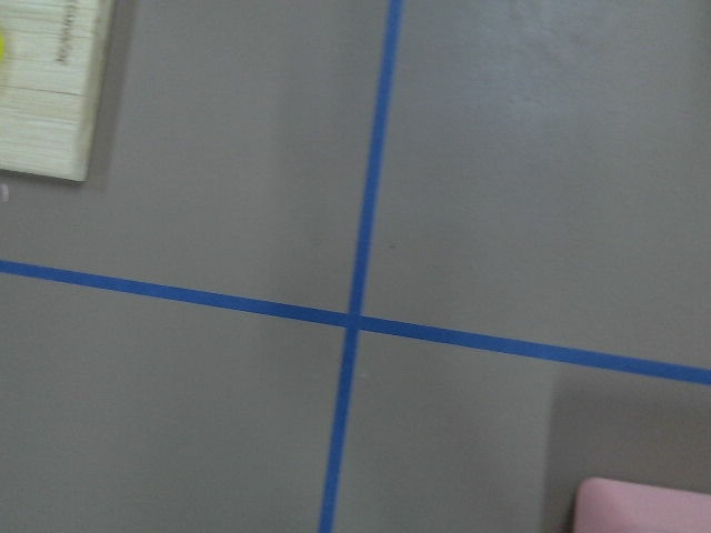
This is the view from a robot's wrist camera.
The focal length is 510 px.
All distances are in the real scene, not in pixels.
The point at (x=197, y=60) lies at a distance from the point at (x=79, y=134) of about 4.3 inches.
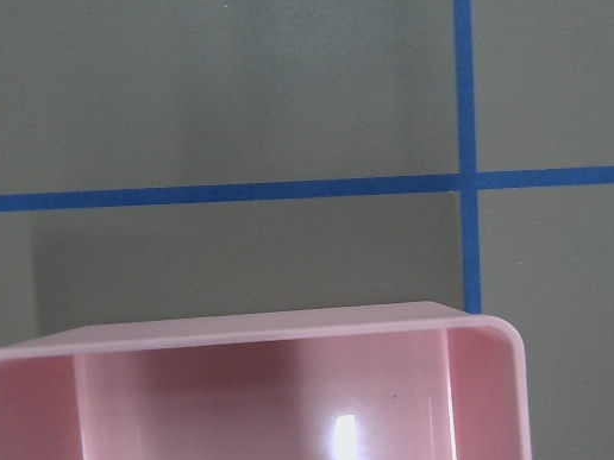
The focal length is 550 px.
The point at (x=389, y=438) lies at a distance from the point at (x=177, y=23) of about 10.9 inches.
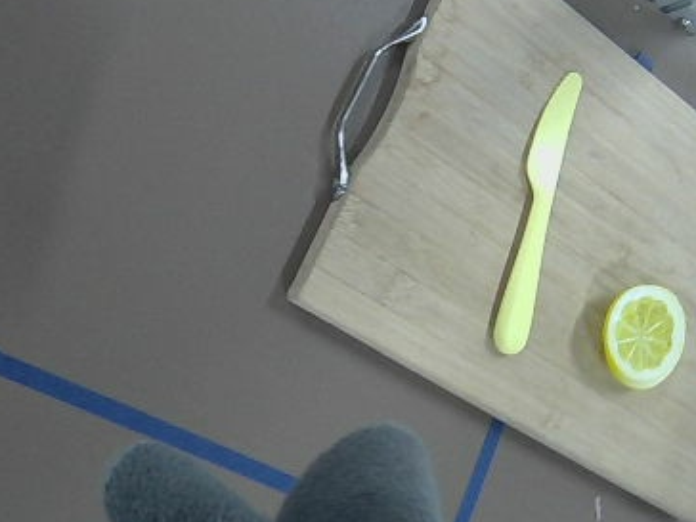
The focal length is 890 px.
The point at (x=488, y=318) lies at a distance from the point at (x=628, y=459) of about 5.6 inches.
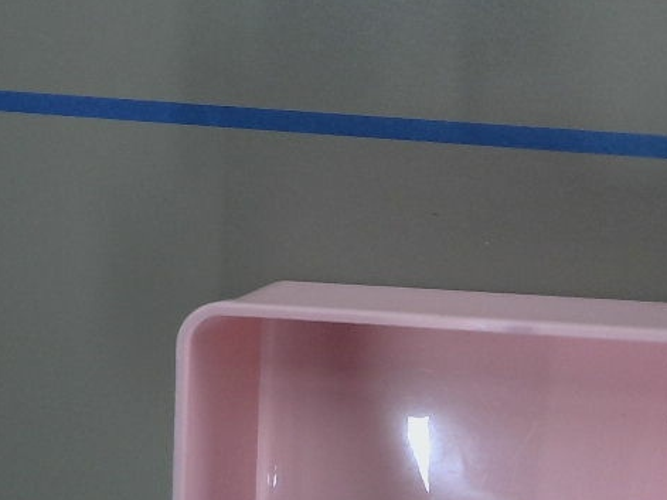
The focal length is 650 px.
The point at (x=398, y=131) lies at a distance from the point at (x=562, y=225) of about 3.5 inches.
